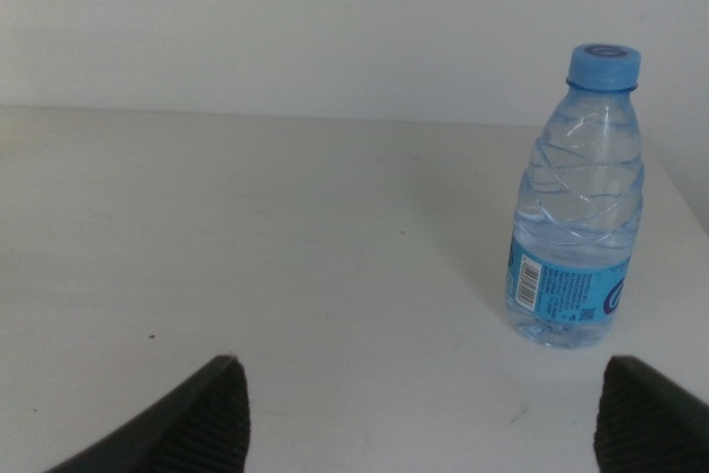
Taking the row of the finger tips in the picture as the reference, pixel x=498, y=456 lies below it.
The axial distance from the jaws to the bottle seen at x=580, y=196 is 18.3 cm.
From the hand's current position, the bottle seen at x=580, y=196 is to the right.
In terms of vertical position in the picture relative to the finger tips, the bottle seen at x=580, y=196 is further up.
